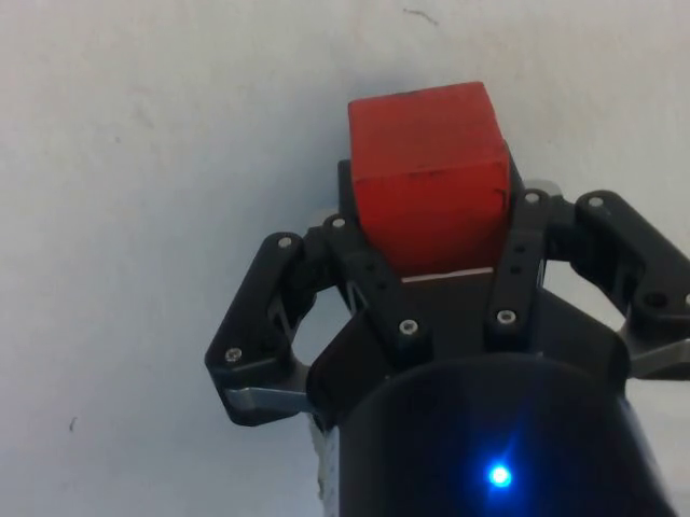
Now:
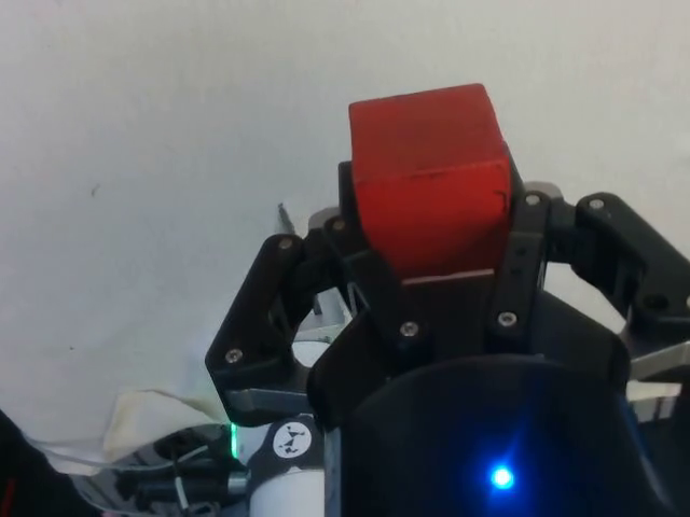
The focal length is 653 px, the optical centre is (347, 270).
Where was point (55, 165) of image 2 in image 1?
[15, 410]
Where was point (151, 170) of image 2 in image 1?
[131, 394]
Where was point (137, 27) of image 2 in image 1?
[54, 246]
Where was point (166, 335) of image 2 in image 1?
out of view
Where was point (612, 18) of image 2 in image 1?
out of view
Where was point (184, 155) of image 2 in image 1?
[167, 371]
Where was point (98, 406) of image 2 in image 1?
out of view
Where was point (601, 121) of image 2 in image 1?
out of view
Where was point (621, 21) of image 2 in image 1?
out of view
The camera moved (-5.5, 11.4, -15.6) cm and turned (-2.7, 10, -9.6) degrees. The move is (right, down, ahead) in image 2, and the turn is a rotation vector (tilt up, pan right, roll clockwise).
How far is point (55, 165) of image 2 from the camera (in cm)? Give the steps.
Match in image 1: (15, 410)
Lens distortion: small
With the camera's turn undone = (15, 410) rotated by (2.7, -10, 9.6) degrees = (-160, 319)
Shift in x = -160 − 55 = -215 px
Pixels from centre = -160 − 347 = -507 px
Depth = (focal length × move right − pixels from centre × move ahead) ÷ shift = (653 × (-5.5) − (-507) × (-15.6)) ÷ (-215) = (-3591.5 − 7909.2) ÷ (-215) = -11500.7 ÷ (-215) = 53.5 cm
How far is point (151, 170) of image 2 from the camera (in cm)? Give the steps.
Match in image 1: (131, 394)
Lens distortion: small
With the camera's turn undone = (131, 394) rotated by (2.7, -10, 9.6) degrees = (-19, 321)
Shift in x = -19 − 151 = -170 px
Pixels from centre = -19 − 347 = -366 px
Depth = (focal length × move right − pixels from centre × move ahead) ÷ shift = (653 × (-5.5) − (-366) × (-15.6)) ÷ (-170) = (-3591.5 − 5709.6) ÷ (-170) = -9301.1 ÷ (-170) = 54.7 cm
